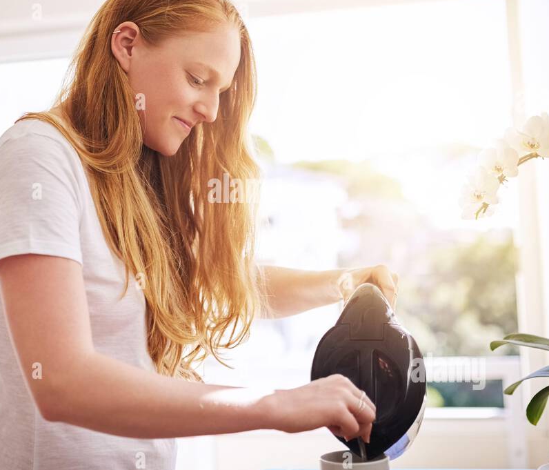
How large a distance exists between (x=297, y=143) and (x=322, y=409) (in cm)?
198

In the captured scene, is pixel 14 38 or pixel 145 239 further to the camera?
pixel 14 38

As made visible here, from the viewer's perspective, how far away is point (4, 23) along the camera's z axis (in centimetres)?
276

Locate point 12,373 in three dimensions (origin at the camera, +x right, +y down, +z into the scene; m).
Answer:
(-0.29, 0.15, 0.88)

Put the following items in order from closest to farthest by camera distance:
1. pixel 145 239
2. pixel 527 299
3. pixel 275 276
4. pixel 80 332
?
pixel 80 332, pixel 145 239, pixel 275 276, pixel 527 299

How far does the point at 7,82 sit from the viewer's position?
287cm

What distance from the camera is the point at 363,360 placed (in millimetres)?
790

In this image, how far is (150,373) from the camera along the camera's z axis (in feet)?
2.26

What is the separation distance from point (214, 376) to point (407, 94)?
45.1 inches

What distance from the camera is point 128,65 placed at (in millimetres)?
1009

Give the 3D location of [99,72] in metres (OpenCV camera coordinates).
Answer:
(-0.22, -0.21, 1.00)

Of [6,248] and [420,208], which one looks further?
[420,208]

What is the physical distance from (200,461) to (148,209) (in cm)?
182

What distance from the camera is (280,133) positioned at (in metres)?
2.62

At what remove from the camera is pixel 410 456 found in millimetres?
2524

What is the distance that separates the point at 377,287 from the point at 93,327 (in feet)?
1.15

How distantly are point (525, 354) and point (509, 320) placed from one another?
1603 mm

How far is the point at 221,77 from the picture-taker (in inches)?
41.3

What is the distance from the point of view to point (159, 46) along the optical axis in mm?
1002

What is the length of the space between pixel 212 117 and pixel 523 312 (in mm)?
1732

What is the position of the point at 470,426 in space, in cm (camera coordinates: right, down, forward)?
(61, 60, 252)

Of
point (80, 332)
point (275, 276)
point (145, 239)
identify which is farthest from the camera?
point (275, 276)

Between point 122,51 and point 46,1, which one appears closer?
point 122,51
